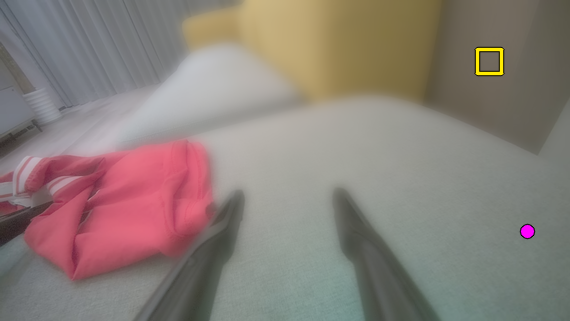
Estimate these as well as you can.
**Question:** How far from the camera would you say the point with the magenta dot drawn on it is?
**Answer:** 158 millimeters

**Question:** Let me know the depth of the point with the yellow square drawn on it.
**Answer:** 457 millimeters

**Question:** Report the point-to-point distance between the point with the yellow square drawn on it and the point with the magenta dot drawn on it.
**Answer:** 493 millimeters

